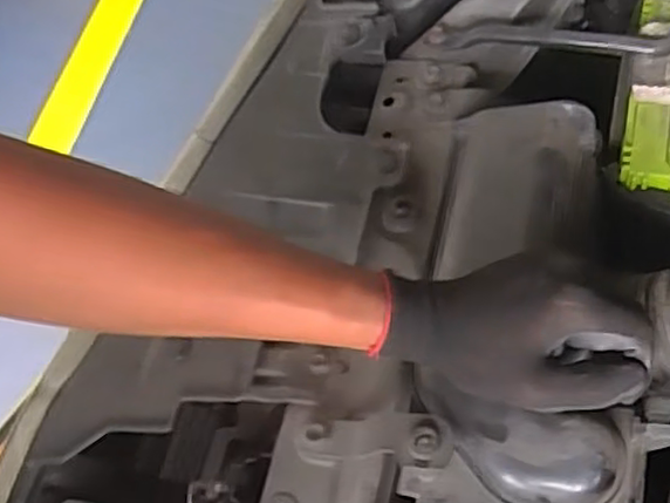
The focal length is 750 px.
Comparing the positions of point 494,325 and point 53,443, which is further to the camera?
point 53,443

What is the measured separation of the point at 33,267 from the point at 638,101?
16.71 inches

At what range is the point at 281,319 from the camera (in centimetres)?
40.2

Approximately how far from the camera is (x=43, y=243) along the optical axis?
35.1cm

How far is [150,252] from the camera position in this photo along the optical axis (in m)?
0.367

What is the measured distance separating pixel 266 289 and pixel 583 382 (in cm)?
17.3

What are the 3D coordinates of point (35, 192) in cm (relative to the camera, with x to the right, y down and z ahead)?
(-11.6, -2.2, 34.7)

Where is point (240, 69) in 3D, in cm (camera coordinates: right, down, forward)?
(-6.8, -14.6, 66.6)

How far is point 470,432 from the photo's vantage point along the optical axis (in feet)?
1.406

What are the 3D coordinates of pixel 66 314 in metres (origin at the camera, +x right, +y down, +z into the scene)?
(-0.117, 0.031, 0.380)

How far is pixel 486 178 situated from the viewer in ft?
1.686

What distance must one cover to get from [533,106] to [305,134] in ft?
0.604

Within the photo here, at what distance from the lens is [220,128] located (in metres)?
0.642

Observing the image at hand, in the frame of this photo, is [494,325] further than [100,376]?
No

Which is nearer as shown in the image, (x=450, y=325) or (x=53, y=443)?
(x=450, y=325)

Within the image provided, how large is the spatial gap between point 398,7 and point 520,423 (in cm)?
39.4

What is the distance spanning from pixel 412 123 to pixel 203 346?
231 millimetres

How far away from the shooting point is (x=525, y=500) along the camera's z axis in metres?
0.423

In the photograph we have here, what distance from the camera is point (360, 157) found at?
0.584m

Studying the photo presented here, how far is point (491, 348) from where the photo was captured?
0.397 m

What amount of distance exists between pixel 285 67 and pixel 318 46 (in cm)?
3.2
